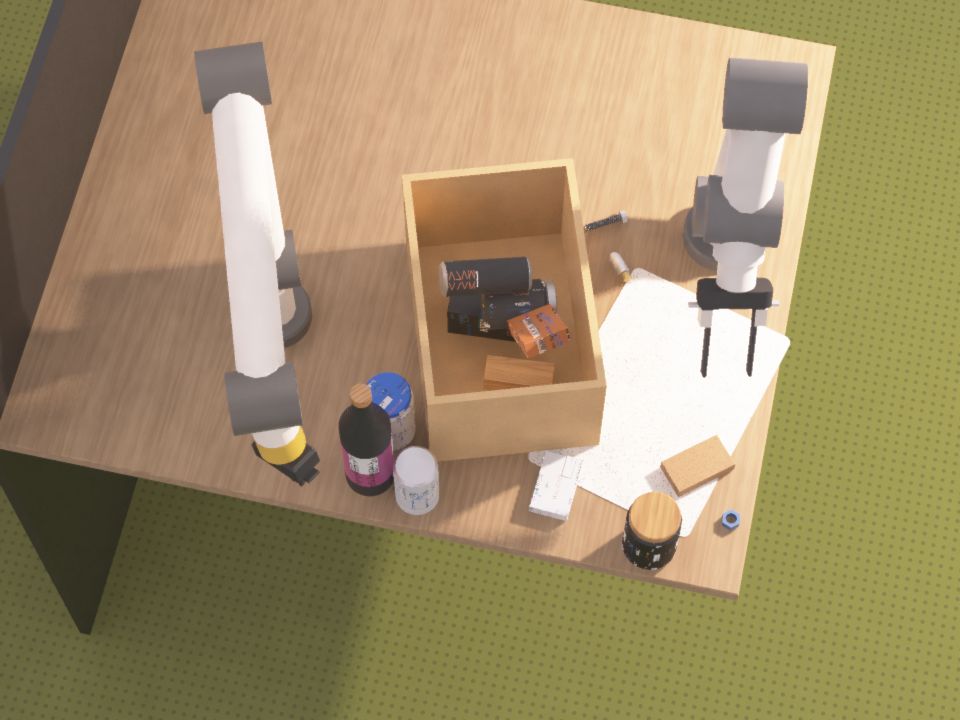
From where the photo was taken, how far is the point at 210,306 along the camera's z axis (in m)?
3.47

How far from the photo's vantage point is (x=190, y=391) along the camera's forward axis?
3.41 m

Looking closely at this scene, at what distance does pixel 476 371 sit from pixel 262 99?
640 millimetres

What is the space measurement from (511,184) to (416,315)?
0.26 metres

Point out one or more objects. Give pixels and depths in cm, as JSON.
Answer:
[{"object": "bottle", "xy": [366, 444], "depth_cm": 316.4}, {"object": "plug", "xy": [620, 266], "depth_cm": 348.1}]

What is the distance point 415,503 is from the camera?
327.9cm

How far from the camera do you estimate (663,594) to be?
4267 millimetres

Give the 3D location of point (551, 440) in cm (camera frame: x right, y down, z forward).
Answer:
(10.8, 12.2, 333.6)

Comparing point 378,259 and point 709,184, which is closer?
point 709,184

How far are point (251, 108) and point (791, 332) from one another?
5.953 feet

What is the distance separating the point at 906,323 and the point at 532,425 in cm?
147.9

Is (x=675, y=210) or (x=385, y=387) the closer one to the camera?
(x=385, y=387)

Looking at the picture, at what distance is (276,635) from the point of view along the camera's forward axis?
4.23 m

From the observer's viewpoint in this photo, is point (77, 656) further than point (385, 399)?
Yes

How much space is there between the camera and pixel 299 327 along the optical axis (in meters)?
3.42

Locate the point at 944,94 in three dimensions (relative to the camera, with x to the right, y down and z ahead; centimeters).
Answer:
(99.9, -57.1, 473.9)

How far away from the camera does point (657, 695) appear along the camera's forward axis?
4183 mm

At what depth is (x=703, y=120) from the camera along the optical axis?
11.864 feet
